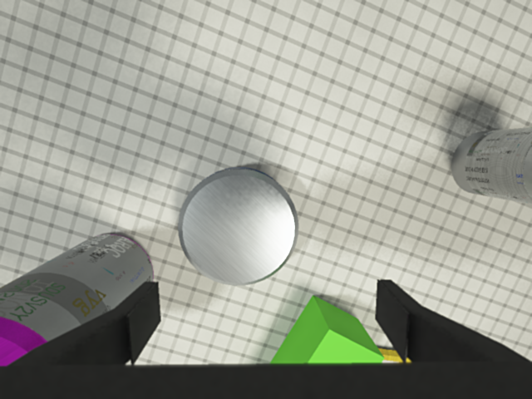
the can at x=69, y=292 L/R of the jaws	left
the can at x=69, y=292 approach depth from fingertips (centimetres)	2.3
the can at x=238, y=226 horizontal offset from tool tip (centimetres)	left: 2.0
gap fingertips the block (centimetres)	10.7
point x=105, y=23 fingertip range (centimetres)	21.9
